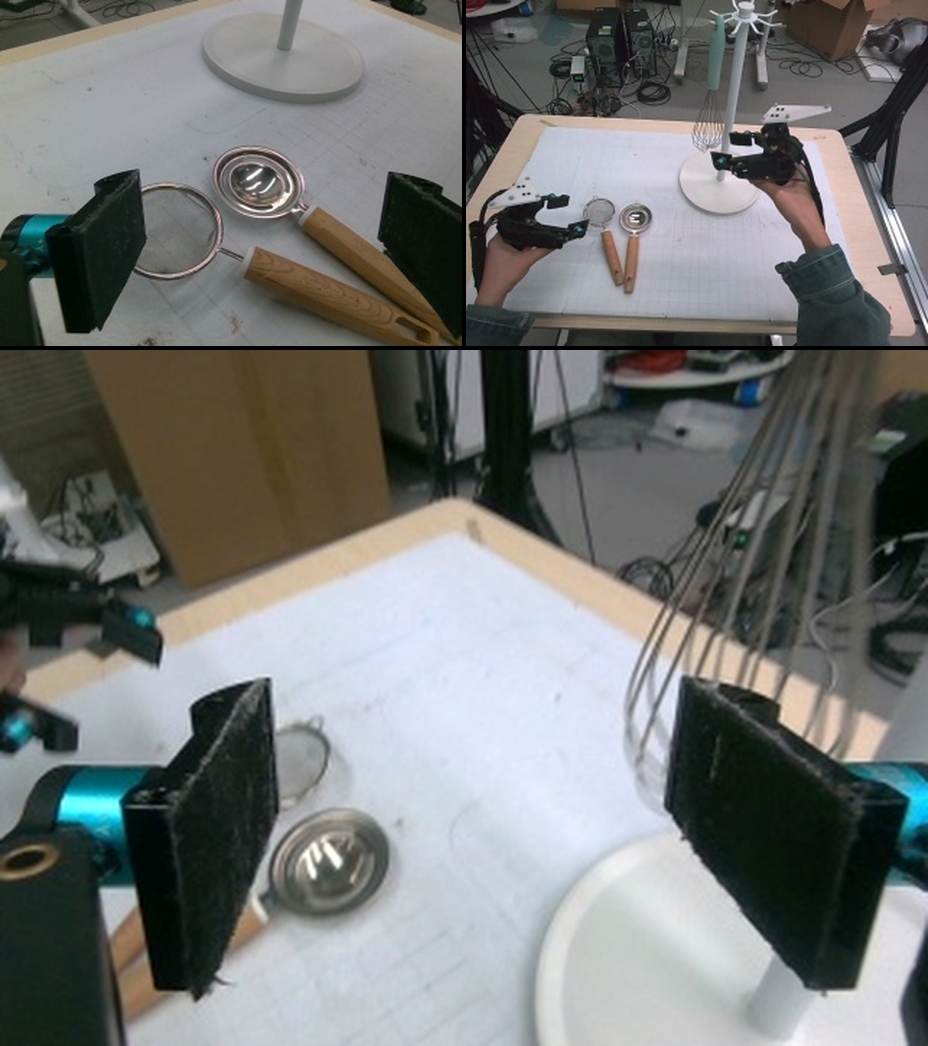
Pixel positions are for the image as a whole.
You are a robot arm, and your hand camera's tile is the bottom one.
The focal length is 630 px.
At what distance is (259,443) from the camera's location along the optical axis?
1.757 metres

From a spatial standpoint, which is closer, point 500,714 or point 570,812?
point 570,812

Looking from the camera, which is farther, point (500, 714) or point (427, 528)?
point (427, 528)

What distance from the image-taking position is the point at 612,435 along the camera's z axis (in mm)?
2489

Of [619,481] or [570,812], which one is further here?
[619,481]

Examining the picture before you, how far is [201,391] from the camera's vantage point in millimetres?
1606

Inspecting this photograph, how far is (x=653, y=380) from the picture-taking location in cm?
248.6

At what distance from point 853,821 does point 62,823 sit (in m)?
0.088

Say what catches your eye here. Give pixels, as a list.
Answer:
- whisk (735, 569)

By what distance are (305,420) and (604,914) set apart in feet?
5.913

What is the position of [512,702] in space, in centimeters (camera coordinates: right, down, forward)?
(3.4, 0.3, 47.6)

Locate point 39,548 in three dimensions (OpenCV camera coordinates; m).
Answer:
(-1.352, -0.476, 1.884)

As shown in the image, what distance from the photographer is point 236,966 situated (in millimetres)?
337

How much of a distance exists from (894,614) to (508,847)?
1.498m

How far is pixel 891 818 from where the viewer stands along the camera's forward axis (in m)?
0.070

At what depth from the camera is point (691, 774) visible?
0.333ft

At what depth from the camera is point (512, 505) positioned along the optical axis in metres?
1.504

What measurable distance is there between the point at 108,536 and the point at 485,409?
1.339 meters
